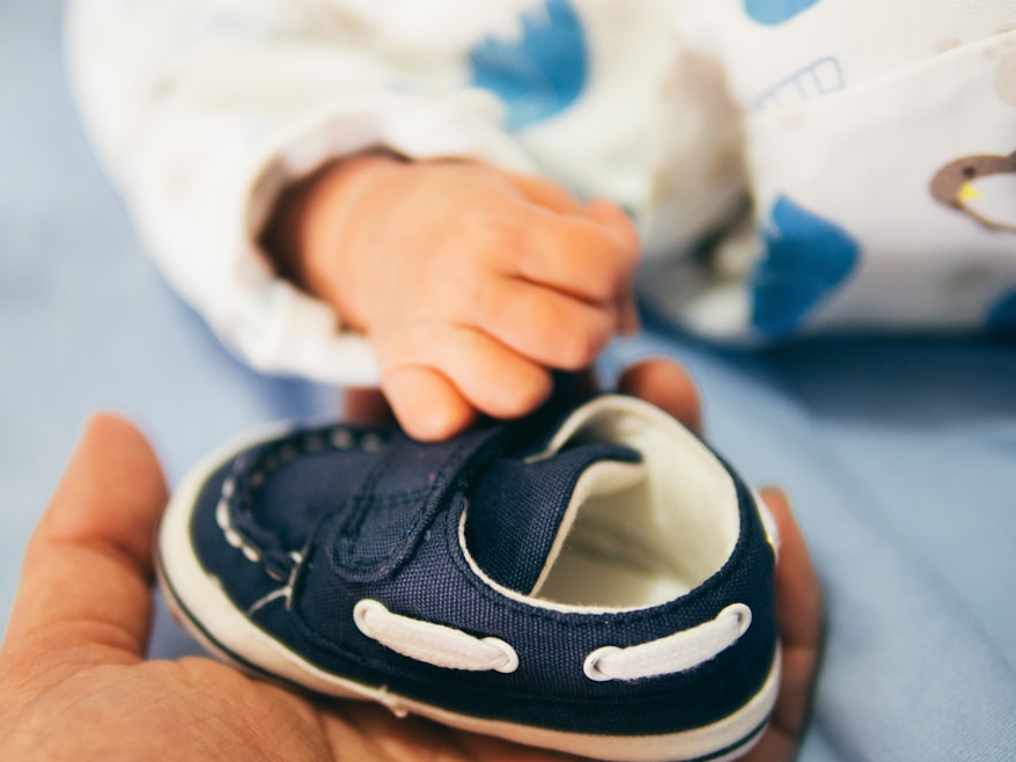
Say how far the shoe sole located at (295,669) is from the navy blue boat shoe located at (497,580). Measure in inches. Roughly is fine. About 2 inches
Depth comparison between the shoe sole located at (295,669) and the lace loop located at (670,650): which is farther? The shoe sole
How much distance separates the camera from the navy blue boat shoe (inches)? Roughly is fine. About 7 inches
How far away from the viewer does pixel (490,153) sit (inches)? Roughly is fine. About 10 inches
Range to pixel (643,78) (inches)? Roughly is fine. About 11 inches
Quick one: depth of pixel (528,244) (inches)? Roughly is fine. About 9 inches
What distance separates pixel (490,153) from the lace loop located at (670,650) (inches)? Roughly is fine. About 5 inches
